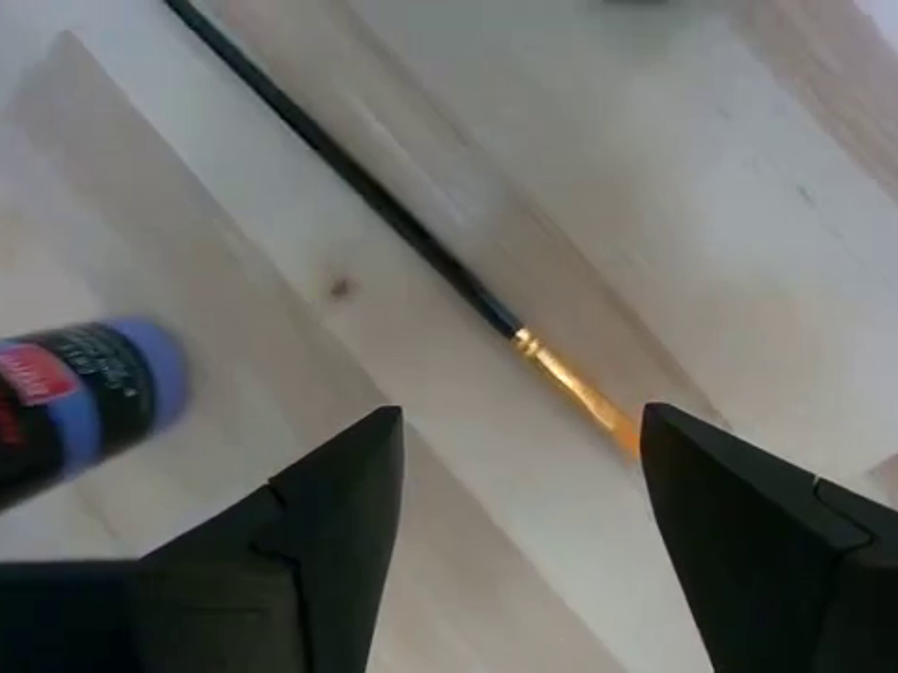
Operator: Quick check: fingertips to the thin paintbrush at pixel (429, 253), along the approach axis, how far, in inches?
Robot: 1.7 inches
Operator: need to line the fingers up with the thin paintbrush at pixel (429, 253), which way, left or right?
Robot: Left
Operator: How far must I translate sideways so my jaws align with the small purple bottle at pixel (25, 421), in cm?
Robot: Left: 9.6 centimetres
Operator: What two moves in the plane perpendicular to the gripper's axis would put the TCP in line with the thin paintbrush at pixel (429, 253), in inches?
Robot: Left: 0.9 inches, then up: 0.9 inches
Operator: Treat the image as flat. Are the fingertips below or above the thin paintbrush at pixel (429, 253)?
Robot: Below
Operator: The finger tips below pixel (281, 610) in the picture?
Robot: No
